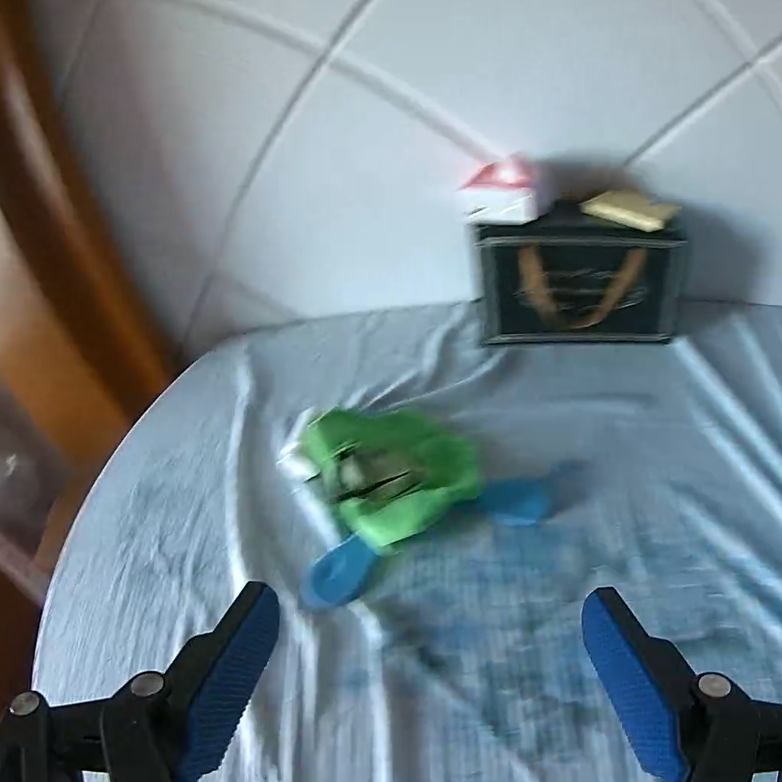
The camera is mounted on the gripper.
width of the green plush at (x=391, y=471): 15.0cm
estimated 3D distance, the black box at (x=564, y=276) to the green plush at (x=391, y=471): 31.7cm
